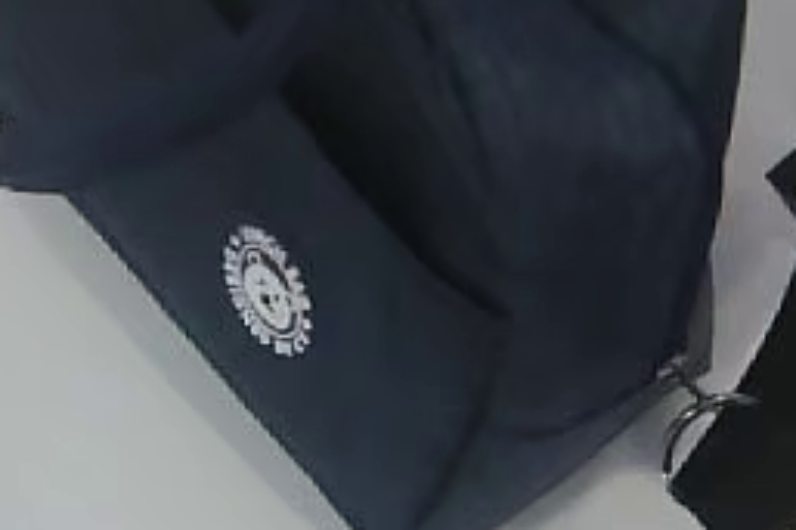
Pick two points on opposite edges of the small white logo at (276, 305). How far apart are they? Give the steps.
True span ≈ 3.2 cm
Endpoints: (234, 234), (304, 351)
Span in pixels = √((304 − 234)² + (351 − 234)²) = 136 px
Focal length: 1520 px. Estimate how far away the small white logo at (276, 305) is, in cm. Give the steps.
Distance from the camera = focal length × true span ÷ span in pixels = 1520 × 3.2 ÷ 136 = 35.8 cm
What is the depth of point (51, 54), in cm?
37.6
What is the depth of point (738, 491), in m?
0.337
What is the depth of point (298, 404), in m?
0.390
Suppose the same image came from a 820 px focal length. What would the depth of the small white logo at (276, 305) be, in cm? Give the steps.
Distance from the camera = focal length × true span ÷ span in pixels = 820 × 3.2 ÷ 136 = 19.3 cm
